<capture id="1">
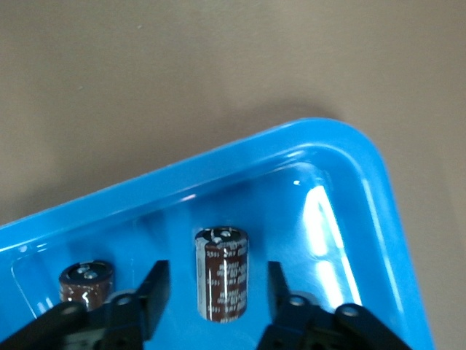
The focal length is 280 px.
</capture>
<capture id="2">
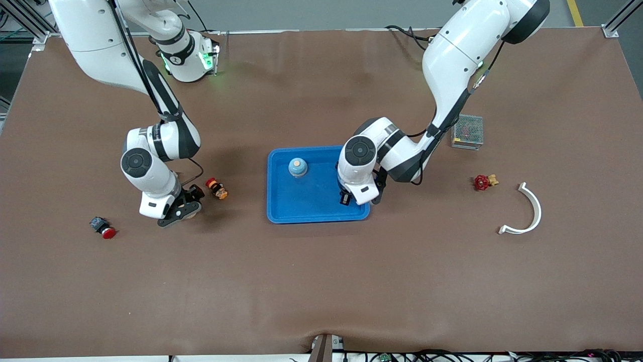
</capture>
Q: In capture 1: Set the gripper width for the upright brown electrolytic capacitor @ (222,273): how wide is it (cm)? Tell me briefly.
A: The width across the upright brown electrolytic capacitor @ (222,273) works out to 2.8 cm.
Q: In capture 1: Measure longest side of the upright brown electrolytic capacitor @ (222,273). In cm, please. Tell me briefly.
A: Measured end to end, the upright brown electrolytic capacitor @ (222,273) is approximately 5.2 cm.
